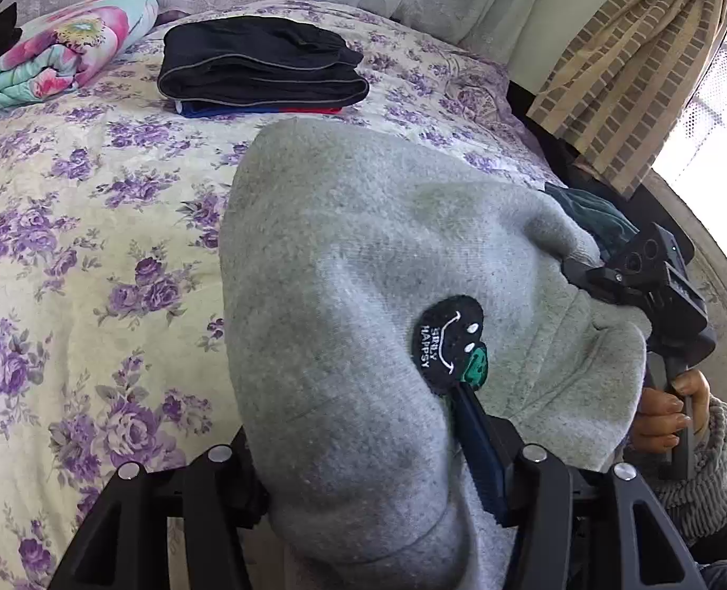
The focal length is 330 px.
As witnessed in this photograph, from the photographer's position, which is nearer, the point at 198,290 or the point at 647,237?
the point at 198,290

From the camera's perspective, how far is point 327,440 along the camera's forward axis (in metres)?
0.071

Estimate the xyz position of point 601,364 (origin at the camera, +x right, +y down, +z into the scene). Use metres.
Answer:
(0.118, 0.033, 0.128)

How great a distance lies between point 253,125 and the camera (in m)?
0.295

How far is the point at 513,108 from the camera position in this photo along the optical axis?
787 millimetres

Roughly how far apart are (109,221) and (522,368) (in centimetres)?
24.8

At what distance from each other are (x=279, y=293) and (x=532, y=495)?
8.0 centimetres

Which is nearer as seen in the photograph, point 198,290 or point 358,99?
point 198,290

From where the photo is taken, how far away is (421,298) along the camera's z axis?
10.2cm

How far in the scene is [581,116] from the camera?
615 mm

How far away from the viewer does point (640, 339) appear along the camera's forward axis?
0.121 meters

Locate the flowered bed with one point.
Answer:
(90, 218)

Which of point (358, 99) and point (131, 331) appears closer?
point (131, 331)

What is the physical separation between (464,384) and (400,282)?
4.1 cm

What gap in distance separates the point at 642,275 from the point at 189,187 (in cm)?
31.0

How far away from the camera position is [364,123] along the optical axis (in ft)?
1.269

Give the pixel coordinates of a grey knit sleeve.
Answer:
[708,471]

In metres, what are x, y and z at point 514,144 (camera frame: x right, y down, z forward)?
(0.395, -0.407, 0.729)

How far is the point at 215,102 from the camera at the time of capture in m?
0.282

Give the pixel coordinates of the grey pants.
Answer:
(380, 260)
